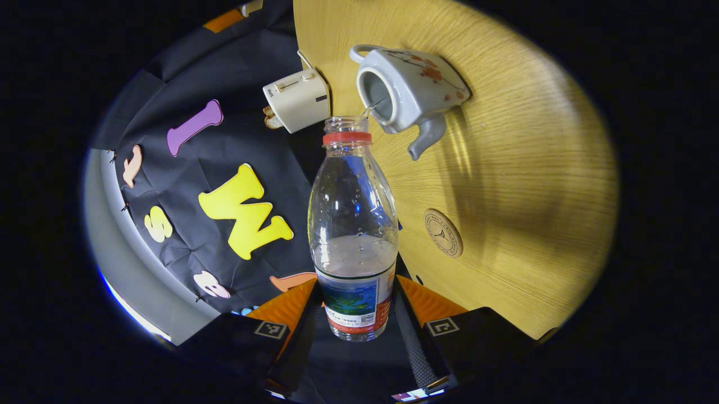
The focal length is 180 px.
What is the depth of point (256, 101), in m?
0.52
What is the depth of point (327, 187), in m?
0.10
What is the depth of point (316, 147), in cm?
58.5
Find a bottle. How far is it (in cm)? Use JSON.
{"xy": [350, 215], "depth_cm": 9.5}
